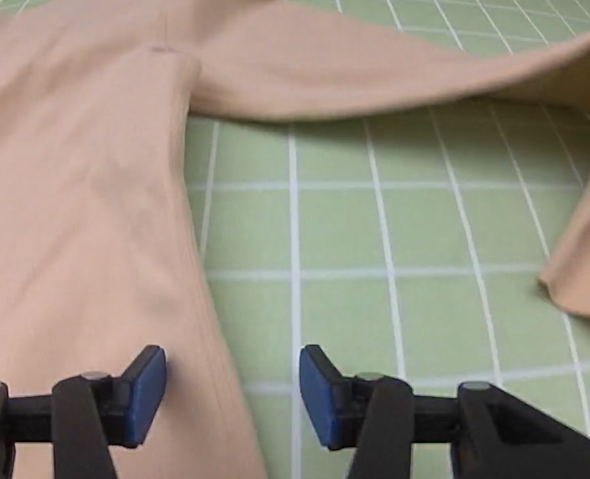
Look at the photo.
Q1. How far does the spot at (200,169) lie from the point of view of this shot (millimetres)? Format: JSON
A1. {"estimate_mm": 229}

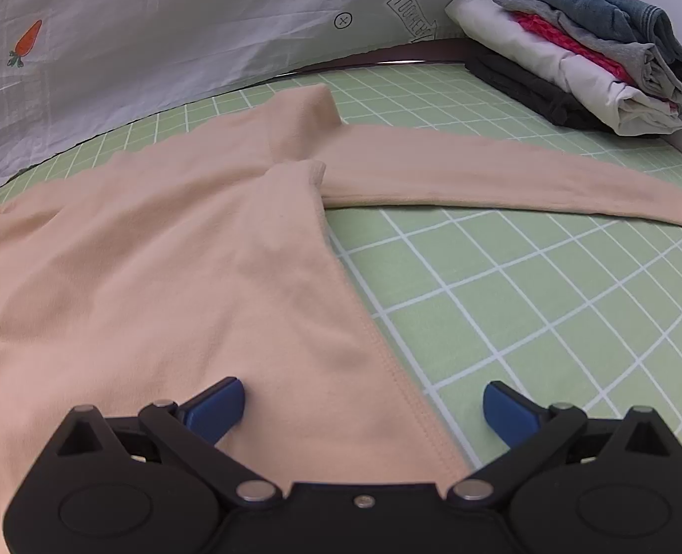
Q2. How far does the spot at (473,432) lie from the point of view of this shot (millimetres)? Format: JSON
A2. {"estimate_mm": 137}

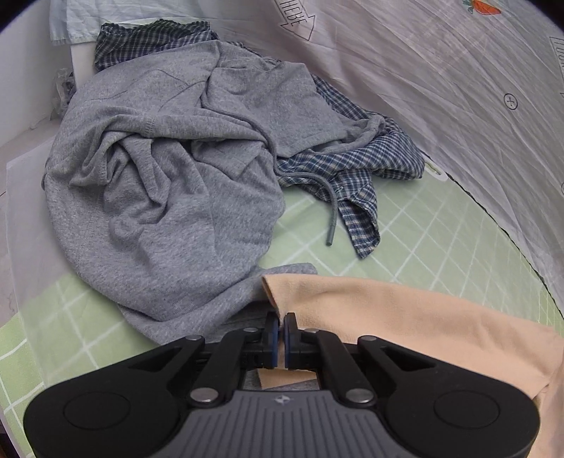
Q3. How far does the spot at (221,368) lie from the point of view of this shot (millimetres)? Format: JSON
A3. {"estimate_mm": 73}

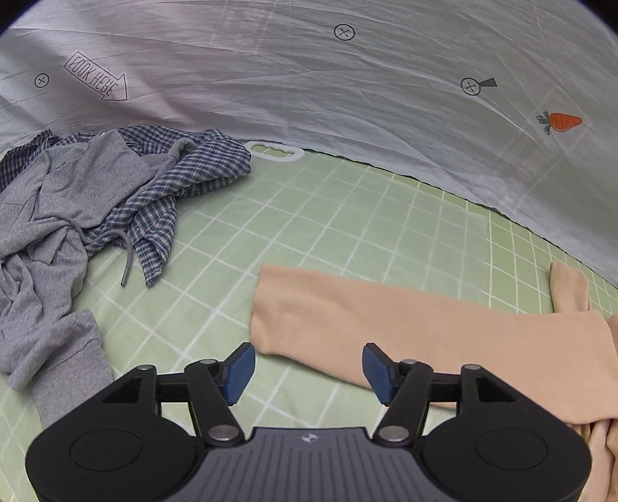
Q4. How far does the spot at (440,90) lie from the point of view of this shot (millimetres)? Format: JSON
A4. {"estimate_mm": 303}

